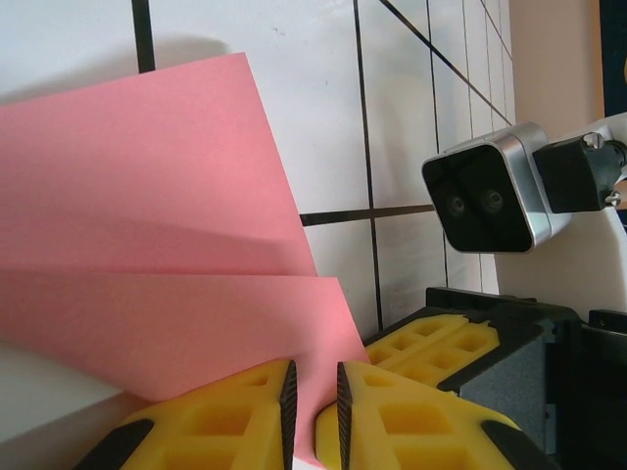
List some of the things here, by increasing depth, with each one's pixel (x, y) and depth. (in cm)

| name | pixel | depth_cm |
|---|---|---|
| pink paper sheet | [153, 337] | 7.1 |
| pink paper sheet | [179, 168] | 8.1 |

